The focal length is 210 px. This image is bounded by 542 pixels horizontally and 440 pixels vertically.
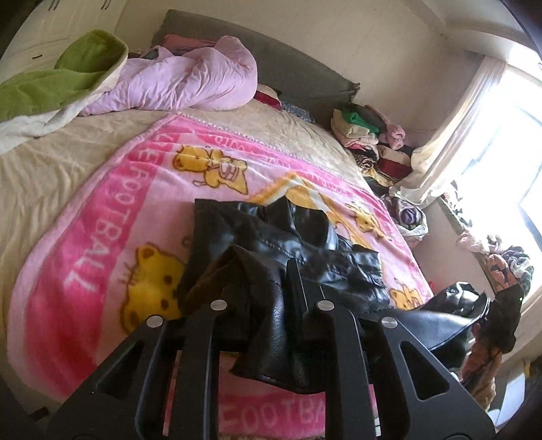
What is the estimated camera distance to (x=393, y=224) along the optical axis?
854 millimetres

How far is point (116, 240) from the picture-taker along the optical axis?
0.255m

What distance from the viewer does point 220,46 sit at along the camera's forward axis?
1.039 m

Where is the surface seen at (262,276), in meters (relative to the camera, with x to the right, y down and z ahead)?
(-0.004, 0.031, 0.104)

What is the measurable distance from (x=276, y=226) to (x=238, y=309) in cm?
33.5

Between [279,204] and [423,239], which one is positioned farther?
[423,239]

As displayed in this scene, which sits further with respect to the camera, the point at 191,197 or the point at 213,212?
the point at 191,197

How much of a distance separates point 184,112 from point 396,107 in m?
2.547

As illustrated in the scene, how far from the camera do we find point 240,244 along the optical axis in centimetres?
32.1

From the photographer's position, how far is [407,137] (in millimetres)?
1713

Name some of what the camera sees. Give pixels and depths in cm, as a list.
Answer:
- black leather jacket (288, 243): 37.0 cm
- lilac quilt (189, 81): 68.9 cm
- pink cartoon-bear blanket (102, 210): 27.3 cm
- grey headboard (297, 75): 169.0 cm

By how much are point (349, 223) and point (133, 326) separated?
2.099 ft

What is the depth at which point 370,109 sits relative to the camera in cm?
178.7

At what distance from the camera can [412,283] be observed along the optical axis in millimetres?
563

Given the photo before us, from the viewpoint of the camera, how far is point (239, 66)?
881 mm

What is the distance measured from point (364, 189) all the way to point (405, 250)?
40.4cm

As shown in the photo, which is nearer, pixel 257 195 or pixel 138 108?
pixel 257 195

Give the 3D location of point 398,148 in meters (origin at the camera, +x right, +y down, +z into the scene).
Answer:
(1.240, -0.655, 1.677)
